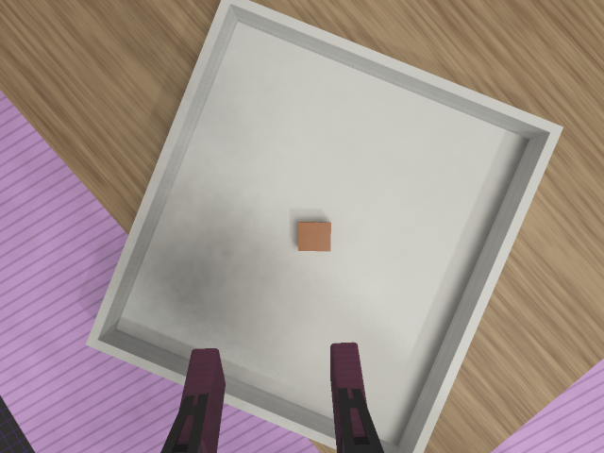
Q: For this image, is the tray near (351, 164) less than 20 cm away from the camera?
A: no
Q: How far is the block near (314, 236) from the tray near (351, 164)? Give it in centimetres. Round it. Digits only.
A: 6
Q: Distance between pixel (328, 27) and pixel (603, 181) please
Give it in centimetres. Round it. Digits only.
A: 23
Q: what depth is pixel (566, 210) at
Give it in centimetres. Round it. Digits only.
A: 34
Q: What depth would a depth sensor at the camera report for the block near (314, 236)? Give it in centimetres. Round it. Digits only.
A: 33
